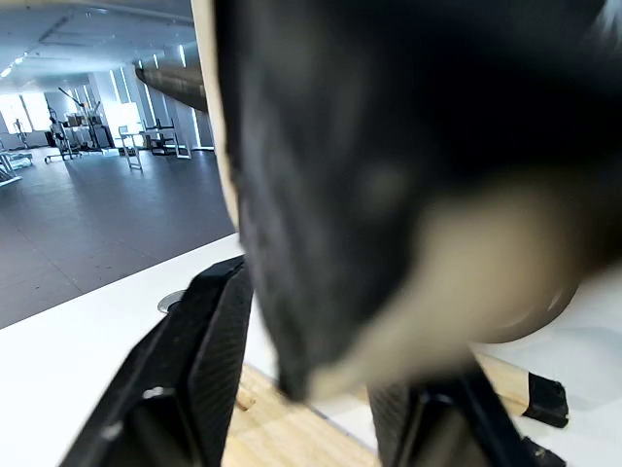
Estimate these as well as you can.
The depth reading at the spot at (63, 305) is 15.7 inches.
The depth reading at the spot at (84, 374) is 11.5 inches.
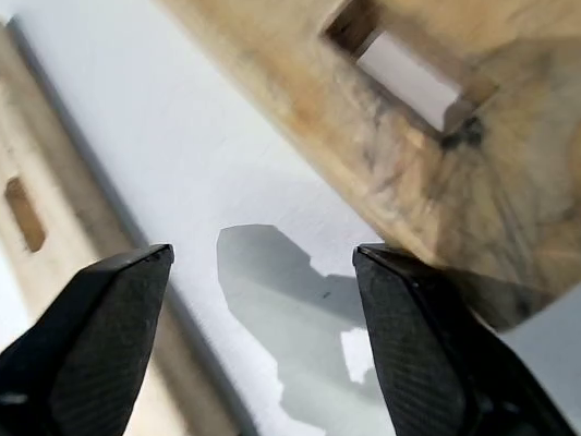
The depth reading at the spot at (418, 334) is 2.4 inches.
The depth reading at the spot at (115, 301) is 2.6 inches.
